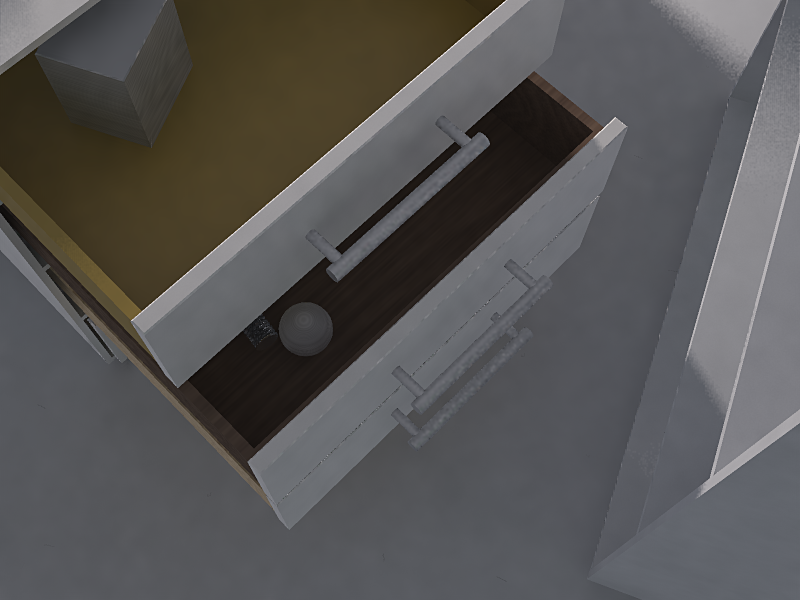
* **the ball at column 305, row 329 range from camera (centimetres):** 75.5
* **less depth (point column 130, row 369 vs the box at column 119, row 67):** box at column 119, row 67
* **measured depth of point column 481, row 210 (centimetres):** 83.4
* **viewer distance to point column 541, row 91 (centimetres):** 78.7
